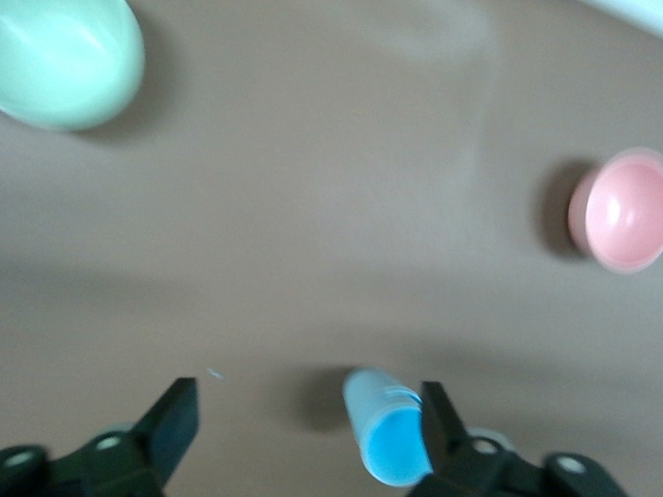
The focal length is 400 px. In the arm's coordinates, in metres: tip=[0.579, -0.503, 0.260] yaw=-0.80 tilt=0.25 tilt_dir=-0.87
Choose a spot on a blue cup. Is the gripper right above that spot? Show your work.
Blue cup: pixel (383, 408)
Spot straight below the gripper: (263, 288)
Gap right in the image ≈ 0.090 m
Gap up in the image ≈ -0.091 m
Image right, in the arm's axes = (cos(yaw), sin(yaw)) = (cos(-0.80), sin(-0.80)) = (0.697, -0.717)
Image up, in the arm's axes = (-sin(yaw), cos(yaw)) = (0.717, 0.697)
Move = gap right × image right + gap up × image up = 0.090 × (0.697, -0.717) + (-0.091) × (0.717, 0.697) = (-0.003, -0.128) m
Target = tip + move = (0.579, -0.503) + (-0.003, -0.128) = (0.576, -0.631) m
Length of the move = √((-0.003)² + (-0.128)²) = 0.128 m
Lined up (within 0.02 m)? 0.128 ≥ 0.02, so no
